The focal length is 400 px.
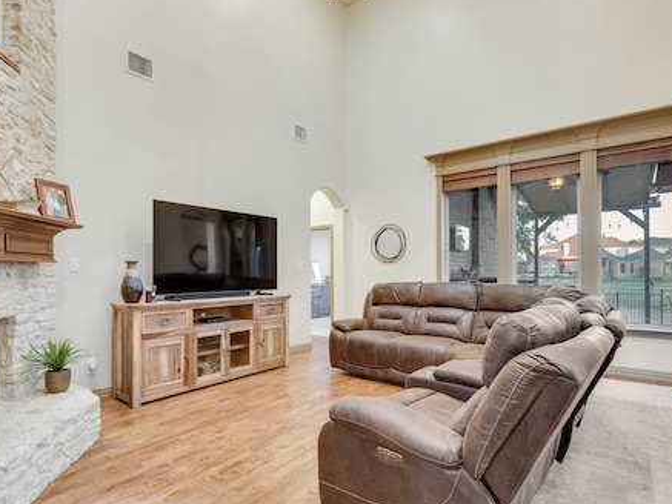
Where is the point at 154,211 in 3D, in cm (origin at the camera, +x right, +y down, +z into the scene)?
(-168, -36, 371)

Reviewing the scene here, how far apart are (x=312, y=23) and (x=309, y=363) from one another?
5.00m

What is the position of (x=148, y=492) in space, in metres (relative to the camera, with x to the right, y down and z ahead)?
(-0.98, 1.26, 2.03)

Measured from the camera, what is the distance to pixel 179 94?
14.4 ft

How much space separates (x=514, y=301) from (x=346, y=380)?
75.9 inches

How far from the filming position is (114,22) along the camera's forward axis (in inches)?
152

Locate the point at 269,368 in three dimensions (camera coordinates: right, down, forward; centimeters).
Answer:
(-76, 135, 457)

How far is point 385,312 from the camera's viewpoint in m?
4.92

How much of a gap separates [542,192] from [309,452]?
4.33 metres

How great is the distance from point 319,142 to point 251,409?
4.24 meters

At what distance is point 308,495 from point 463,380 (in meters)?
1.08

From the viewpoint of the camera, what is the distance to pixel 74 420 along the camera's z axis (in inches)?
92.2

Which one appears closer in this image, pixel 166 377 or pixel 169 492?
pixel 169 492

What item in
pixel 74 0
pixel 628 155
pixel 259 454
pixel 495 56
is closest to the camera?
pixel 259 454

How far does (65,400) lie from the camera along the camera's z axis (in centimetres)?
253

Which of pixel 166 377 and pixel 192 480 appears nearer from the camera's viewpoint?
pixel 192 480

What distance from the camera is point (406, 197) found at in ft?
20.1

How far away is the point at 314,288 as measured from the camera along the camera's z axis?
9.82 meters

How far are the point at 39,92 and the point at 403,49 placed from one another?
16.1 ft

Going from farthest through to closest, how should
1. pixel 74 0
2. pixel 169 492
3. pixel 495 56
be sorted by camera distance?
1. pixel 495 56
2. pixel 74 0
3. pixel 169 492

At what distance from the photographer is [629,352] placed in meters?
4.44

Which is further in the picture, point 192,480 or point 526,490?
point 192,480

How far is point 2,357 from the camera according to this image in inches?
103
